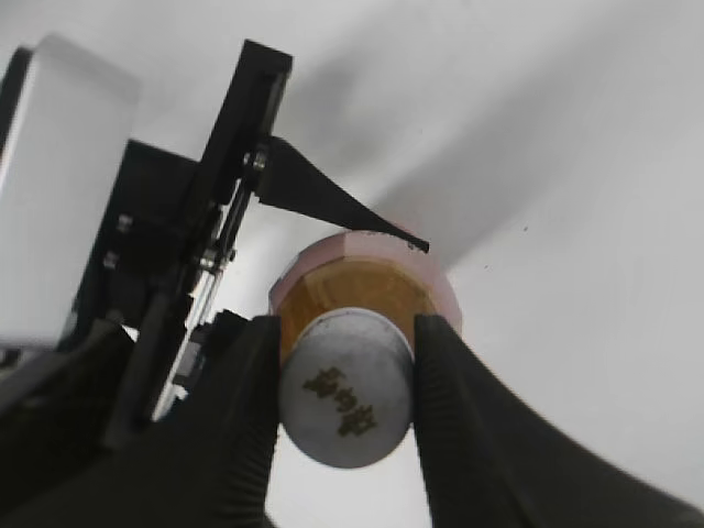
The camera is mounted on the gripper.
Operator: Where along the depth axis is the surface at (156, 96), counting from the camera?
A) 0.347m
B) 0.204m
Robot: A
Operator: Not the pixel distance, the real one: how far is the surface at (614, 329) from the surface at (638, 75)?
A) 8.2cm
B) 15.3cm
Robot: B
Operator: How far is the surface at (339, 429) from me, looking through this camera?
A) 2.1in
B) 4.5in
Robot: B
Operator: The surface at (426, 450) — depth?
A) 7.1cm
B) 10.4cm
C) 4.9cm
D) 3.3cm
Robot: B
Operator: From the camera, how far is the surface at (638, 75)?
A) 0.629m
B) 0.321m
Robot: B
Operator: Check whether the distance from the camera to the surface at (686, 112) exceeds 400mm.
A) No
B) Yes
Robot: A
